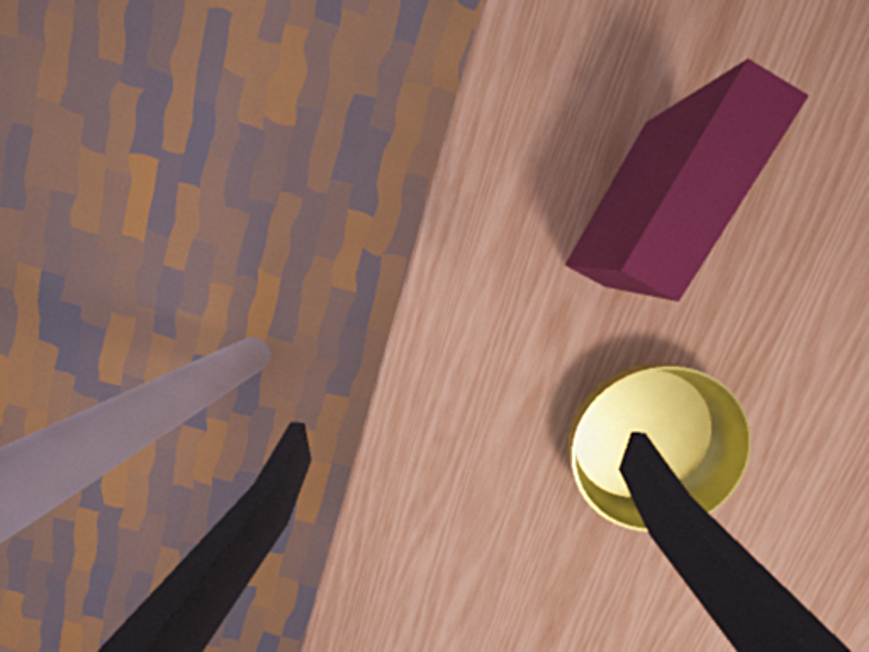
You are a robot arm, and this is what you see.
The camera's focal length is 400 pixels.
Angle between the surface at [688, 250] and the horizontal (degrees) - 0 deg
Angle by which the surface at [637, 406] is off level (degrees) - 0 deg
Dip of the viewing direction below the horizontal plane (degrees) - 80 deg
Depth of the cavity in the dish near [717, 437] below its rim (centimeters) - 2.4 cm
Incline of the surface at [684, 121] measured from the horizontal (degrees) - 90 deg
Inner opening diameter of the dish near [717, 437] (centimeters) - 10.8 cm
